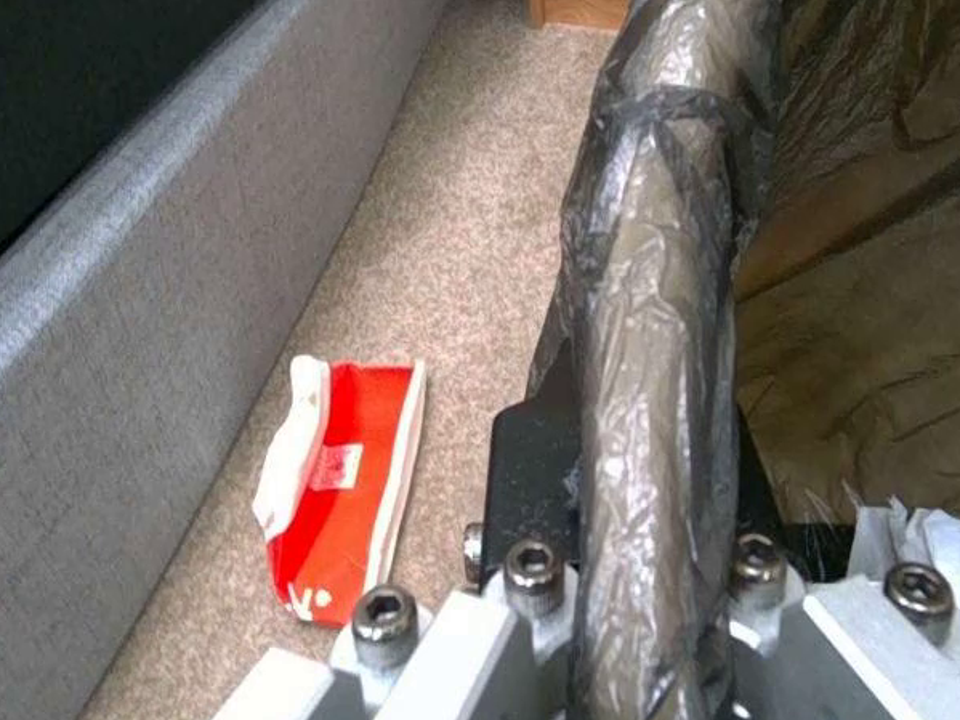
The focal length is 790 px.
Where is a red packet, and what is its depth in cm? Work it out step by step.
Location: (334, 485)
Endpoints: (263, 466), (404, 501)
Apparent size = √((404 - 263)² + (501 - 466)²) = 145 px
Physical size ≈ 9.9 cm
Distance = focal length × physical size / apparent size = 790 × 9.9 / 145 = 53.9 cm
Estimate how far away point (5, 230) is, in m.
0.436
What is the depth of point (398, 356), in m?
0.619
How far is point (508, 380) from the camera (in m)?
0.599
